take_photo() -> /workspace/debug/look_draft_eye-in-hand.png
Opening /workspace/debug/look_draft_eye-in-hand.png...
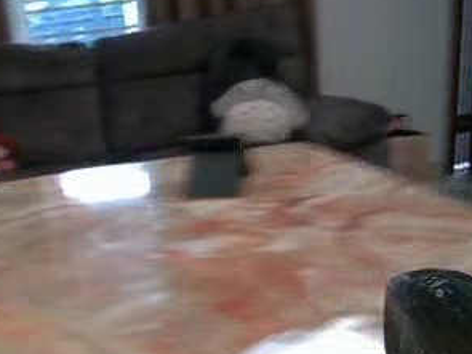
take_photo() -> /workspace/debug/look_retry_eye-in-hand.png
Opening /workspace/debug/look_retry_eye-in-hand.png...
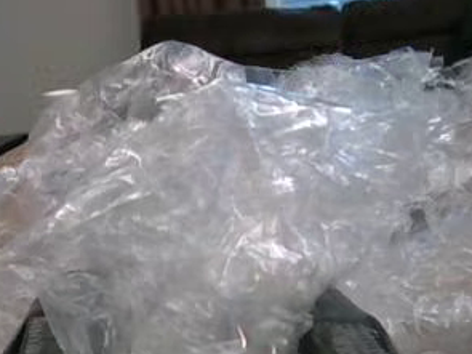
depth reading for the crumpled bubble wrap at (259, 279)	7.7 centimeters
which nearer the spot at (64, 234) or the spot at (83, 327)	the spot at (83, 327)
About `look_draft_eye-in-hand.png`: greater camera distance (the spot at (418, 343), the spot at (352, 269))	the spot at (352, 269)
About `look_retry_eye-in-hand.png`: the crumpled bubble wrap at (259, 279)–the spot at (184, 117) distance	3.7 centimeters
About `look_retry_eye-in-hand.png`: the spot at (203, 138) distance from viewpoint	10.1 centimeters
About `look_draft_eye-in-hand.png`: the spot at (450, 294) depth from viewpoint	8.8 centimeters
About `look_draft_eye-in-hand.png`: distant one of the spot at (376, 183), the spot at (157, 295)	the spot at (376, 183)
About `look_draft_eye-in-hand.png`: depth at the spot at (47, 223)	69.8 centimeters
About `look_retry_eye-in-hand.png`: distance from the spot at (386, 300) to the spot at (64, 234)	4.6 centimeters
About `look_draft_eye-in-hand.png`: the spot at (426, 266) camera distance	49.5 centimeters
